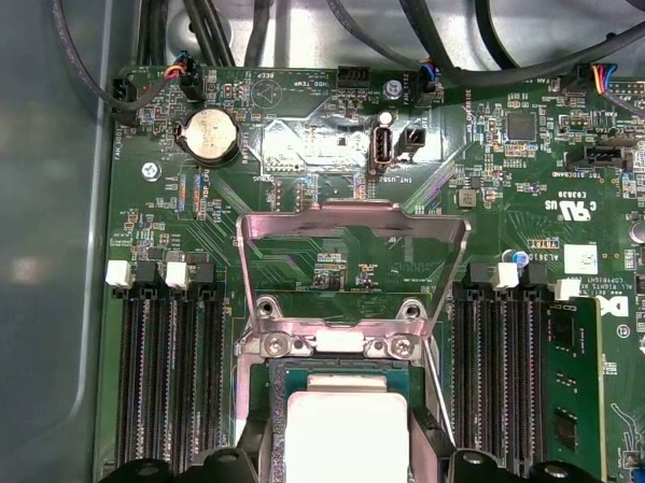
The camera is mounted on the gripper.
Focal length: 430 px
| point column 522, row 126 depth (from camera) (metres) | 0.171 |
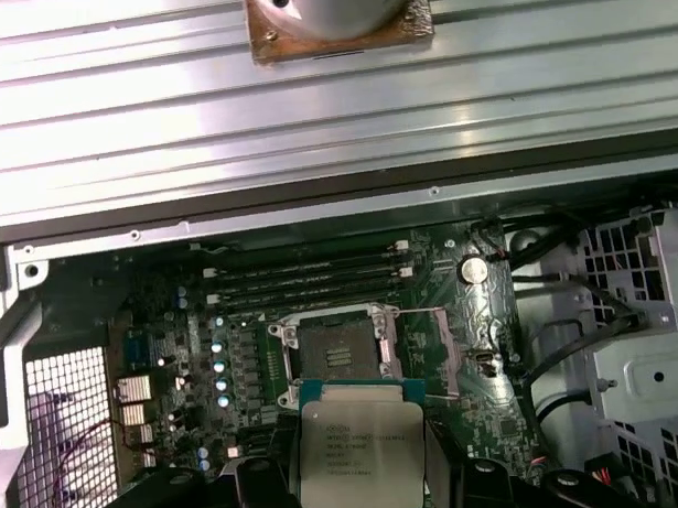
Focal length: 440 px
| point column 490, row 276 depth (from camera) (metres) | 0.342 |
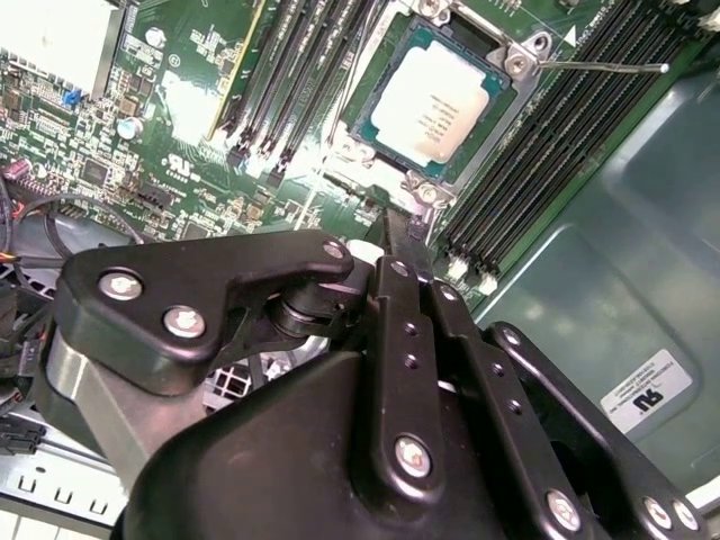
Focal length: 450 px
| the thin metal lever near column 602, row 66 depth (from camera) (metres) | 0.152 |
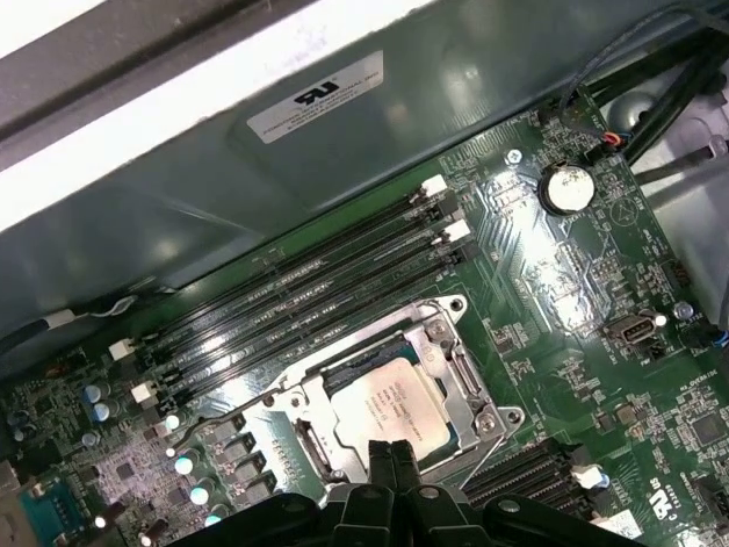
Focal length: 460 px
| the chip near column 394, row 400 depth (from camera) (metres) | 0.195 |
